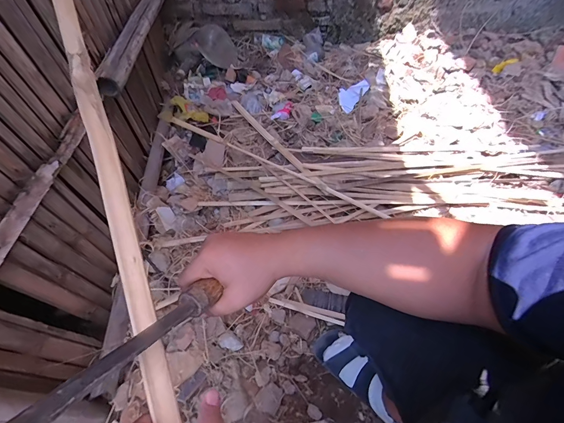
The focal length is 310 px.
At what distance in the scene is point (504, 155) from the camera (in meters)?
0.975

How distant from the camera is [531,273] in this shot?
0.873 ft

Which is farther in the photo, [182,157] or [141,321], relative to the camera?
[182,157]

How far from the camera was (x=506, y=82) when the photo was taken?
3.761 feet

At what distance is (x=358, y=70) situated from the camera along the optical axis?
123.8cm

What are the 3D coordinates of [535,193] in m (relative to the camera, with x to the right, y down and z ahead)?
(0.764, -0.054, 0.945)

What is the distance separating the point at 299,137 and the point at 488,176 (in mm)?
584

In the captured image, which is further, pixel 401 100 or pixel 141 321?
pixel 401 100

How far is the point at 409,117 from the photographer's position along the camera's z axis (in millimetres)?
1078

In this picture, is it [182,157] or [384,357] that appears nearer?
[384,357]

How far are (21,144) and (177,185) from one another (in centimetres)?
45.7

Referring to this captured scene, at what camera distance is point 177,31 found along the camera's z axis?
1.250 m

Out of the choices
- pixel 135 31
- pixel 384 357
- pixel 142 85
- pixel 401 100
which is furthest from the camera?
pixel 401 100

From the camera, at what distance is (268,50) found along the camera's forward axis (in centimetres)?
128.9

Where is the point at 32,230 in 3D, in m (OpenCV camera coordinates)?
(-0.424, 0.032, 0.533)

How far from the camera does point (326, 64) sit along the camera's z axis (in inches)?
49.39

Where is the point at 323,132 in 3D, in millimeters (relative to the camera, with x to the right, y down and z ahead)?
(141, -268, 1059)

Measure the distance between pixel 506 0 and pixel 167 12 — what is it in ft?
4.646

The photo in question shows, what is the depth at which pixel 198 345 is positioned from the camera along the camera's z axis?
0.673 m

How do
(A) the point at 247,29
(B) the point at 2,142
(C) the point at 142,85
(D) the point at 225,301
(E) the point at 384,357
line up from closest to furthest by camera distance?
(D) the point at 225,301, (E) the point at 384,357, (B) the point at 2,142, (C) the point at 142,85, (A) the point at 247,29

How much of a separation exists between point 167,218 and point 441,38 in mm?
1344

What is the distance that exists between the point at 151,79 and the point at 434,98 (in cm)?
101.0

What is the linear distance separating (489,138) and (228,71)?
0.970 metres
